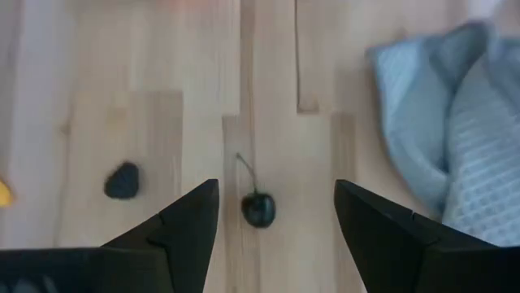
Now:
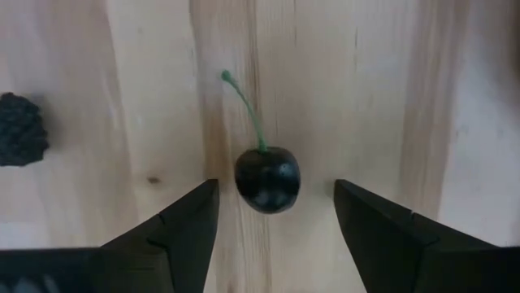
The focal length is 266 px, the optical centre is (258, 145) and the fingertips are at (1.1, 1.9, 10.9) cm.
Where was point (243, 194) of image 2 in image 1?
[244, 215]
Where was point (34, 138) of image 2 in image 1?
[132, 185]
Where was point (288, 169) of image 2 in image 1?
[271, 203]
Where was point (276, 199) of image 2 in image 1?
[264, 219]
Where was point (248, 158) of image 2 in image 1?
[248, 196]
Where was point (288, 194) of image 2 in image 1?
[271, 216]
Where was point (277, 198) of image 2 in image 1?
[264, 219]
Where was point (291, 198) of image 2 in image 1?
[272, 219]
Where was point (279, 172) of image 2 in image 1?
[265, 203]
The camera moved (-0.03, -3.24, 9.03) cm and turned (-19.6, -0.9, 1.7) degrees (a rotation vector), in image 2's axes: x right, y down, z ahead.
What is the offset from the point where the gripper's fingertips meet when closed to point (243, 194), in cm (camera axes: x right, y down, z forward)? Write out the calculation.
Match in image 1: (244, 215)
Lens distortion: small
Without the rotation = (244, 215) rotated by (19.6, 0.9, -1.7) degrees = (249, 123)
Parallax in y = 123 − 194 = -71 px
Pixels from centre = 123 − 145 = -22 px
Depth = (focal length × move down − pixels from centre × move ahead) ÷ parallax = (266 × (-3.24) − (-22) × 9.03) ÷ (-71) = (-861.84 − (-198.66)) ÷ (-71) = -663.18 ÷ (-71) = 9.3 cm
Right of the camera = (x − centre x) × depth ÷ focal length = (243 − 258) × 9.3 ÷ 266 = -0.5 cm
Down from the camera = (y − centre y) × depth ÷ focal length = (194 − 145) × 9.3 ÷ 266 = 1.7 cm
From the fingertips = (right, down, depth) − fingertips = (-0.5, 1.7, 9.3) − (1.1, 1.9, 10.9) = (-1.6, -0.2, -1.6) cm
Is that point where the fingertips would close? yes
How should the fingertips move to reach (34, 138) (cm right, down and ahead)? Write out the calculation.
Match in image 1: (132, 185)
Lens distortion: small
Without the rotation = (132, 185) rotated by (19.6, 0.9, -1.7) degrees = (136, 97)
Parallax in x = 136 − 34 = 102 px
Pixels from centre = 136 − 258 = -122 px
Depth = (focal length × move right − pixels from centre × move ahead) ÷ parallax = (266 × (-0.03) − (-122) × 9.03) ÷ 102 = (-7.98 − (-1101.66)) ÷ 102 = 1093.68 ÷ 102 = 10.7 cm
Right of the camera ≈ -9.2 cm
Down from the camera ≈ -0.3 cm
From the fingertips = (right, down, depth) − fingertips = (-9.2, -0.3, 10.7) − (1.1, 1.9, 10.9) = (-10.3, -2.2, -0.2) cm
Is that point where the fingertips would close? no
